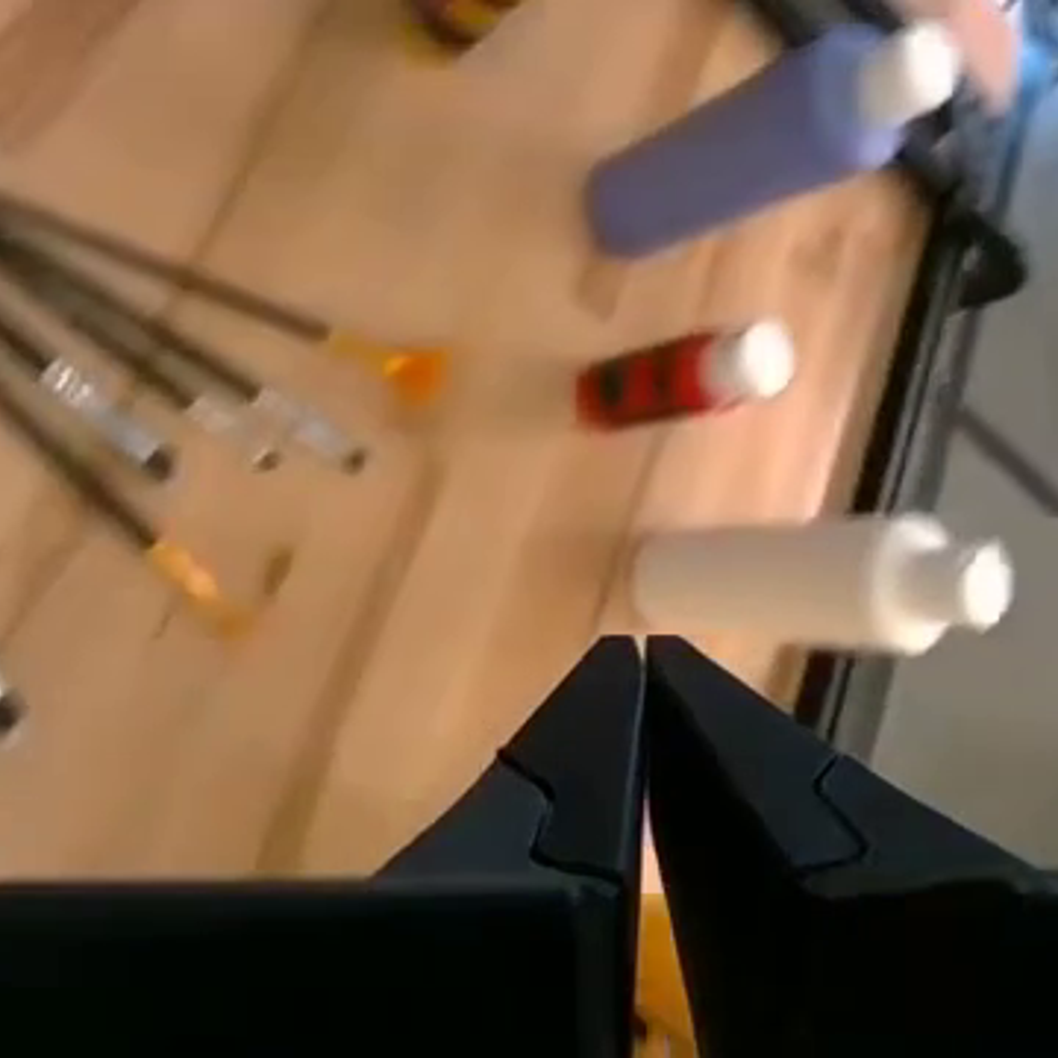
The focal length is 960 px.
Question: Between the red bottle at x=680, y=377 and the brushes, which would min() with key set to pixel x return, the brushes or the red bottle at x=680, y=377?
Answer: the brushes

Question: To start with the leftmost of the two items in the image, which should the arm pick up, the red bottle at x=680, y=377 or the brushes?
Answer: the brushes

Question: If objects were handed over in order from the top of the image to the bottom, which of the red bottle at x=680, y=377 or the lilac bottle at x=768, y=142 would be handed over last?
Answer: the red bottle

